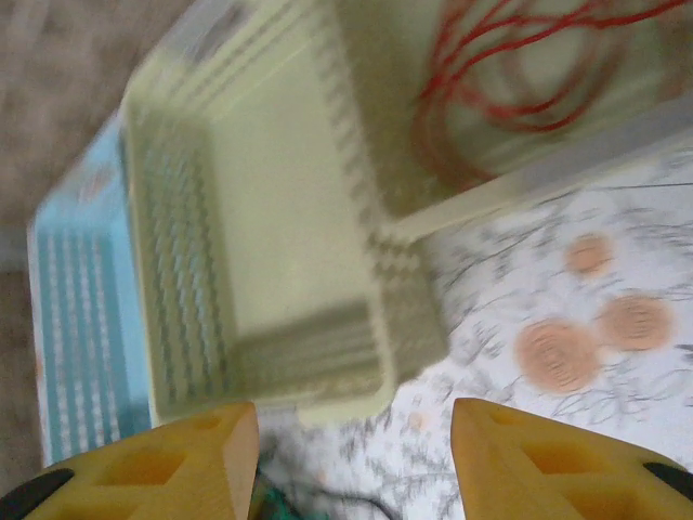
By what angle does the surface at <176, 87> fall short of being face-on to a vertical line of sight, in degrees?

84

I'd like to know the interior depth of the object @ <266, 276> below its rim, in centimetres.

8.0

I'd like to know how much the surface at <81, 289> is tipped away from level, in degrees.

85

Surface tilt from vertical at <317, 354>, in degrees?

90

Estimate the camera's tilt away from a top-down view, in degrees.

37

